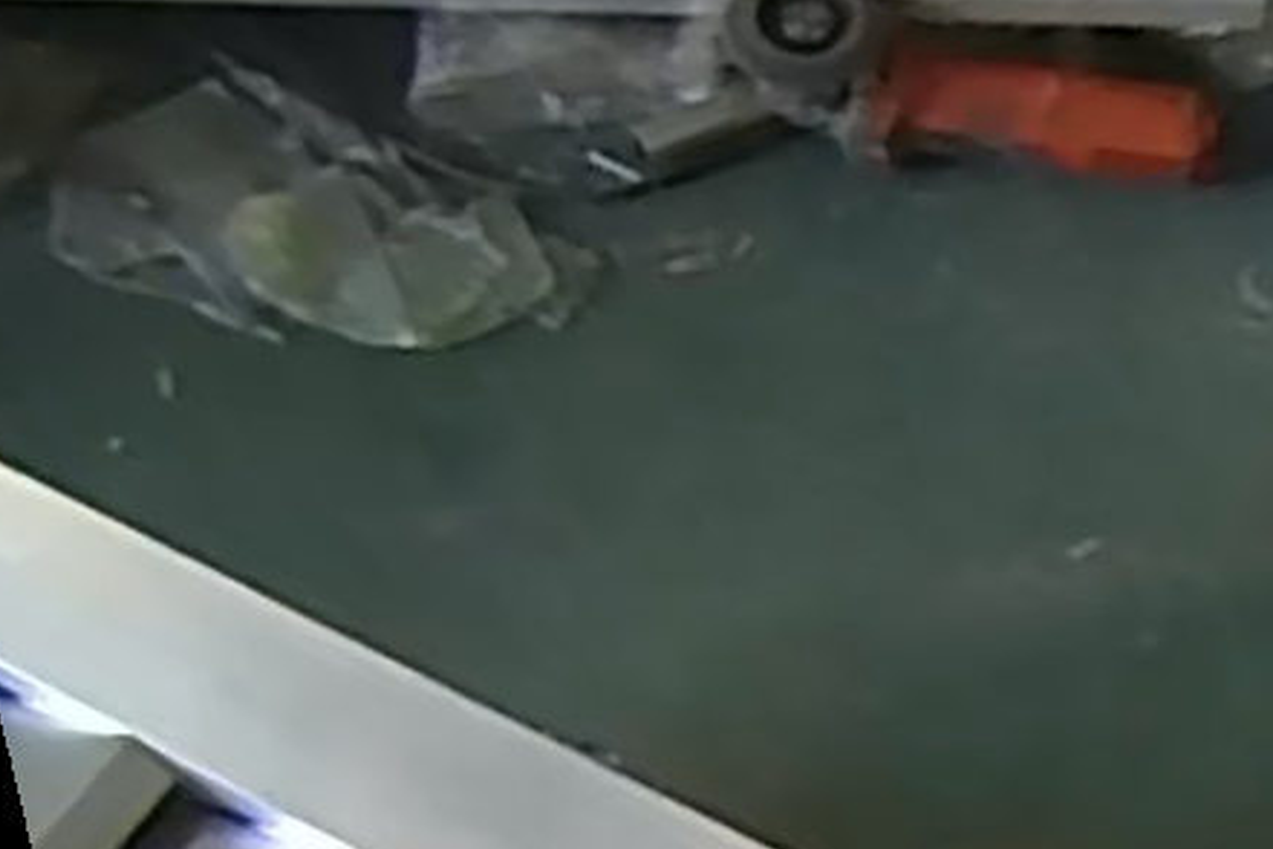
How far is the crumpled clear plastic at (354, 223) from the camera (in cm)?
131.8
